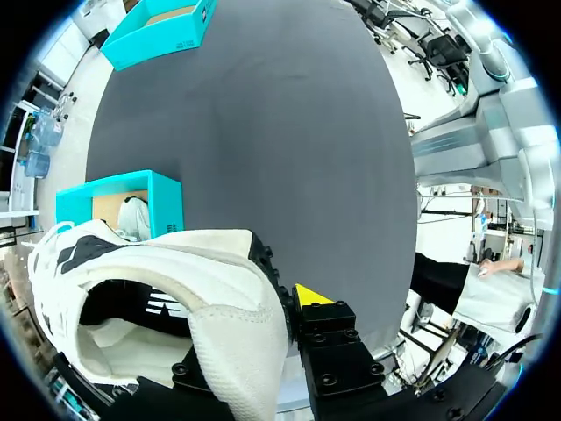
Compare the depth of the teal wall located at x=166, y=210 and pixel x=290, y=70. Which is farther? Pixel x=290, y=70.
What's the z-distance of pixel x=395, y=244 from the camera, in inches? It's 18.2 in away.
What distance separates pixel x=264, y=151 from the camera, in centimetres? Looks like 37.8 cm.
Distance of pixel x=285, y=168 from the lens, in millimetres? That's 388 mm.
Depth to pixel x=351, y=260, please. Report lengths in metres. That's 0.430 m.
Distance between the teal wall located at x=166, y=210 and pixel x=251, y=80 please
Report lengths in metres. Somewhere around 0.356 m.
